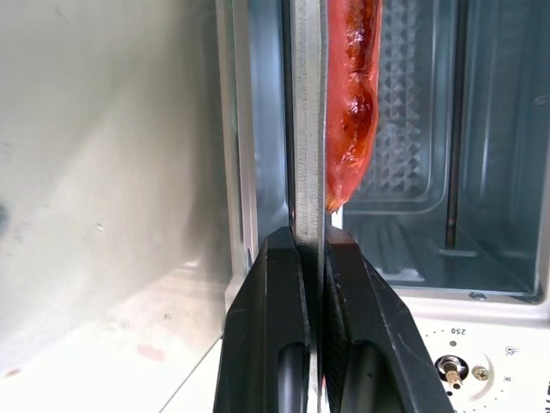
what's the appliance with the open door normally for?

It's normally used for baking, toasting or heating food.

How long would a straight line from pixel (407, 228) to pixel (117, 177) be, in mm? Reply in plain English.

The real-world distance between pixel (407, 228) and pixel (117, 177) is approximately 283 millimetres.

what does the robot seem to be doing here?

Moving food into or out of a small oven

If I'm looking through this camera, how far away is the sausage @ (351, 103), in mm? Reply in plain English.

In camera coordinates, the sausage @ (351, 103) has a depth of 91 millimetres.

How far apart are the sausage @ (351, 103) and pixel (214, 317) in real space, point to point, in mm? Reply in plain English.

distance from the sausage @ (351, 103) to pixel (214, 317) is roughly 214 millimetres

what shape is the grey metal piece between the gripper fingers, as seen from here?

It looks like a long, straight, narrow strip.

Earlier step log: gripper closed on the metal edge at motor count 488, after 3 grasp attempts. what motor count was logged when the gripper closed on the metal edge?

The gripper closed at a motor count of 488.

